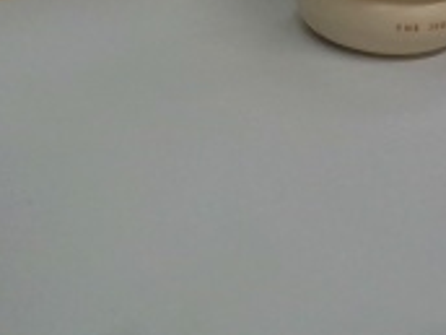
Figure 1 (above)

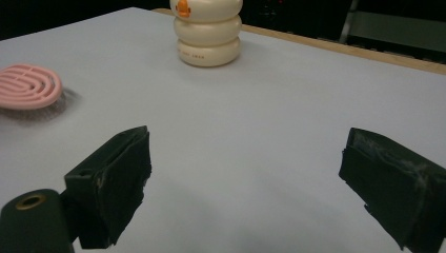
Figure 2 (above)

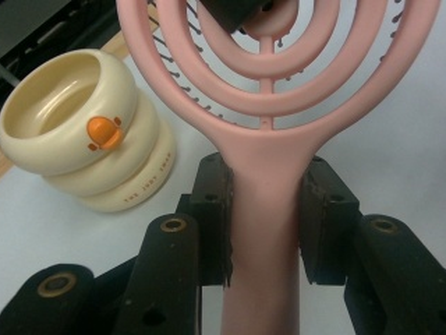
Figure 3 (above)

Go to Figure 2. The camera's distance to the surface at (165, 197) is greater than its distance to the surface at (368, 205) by 10 cm.
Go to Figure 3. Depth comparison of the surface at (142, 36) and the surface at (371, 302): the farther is the surface at (142, 36).
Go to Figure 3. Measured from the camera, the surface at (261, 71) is 8 cm away.
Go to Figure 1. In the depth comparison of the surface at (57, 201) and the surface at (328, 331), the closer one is the surface at (328, 331).
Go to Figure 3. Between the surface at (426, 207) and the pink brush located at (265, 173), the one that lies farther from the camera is the surface at (426, 207).
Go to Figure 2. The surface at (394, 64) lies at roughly 35 cm from the camera.
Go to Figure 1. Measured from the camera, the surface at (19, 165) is 24 cm away.
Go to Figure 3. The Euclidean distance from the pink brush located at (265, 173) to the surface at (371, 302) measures 4 cm.
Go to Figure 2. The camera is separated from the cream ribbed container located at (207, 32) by 31 cm.
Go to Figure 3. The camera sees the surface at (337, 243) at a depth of 8 cm.
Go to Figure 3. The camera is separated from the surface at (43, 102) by 24 cm.
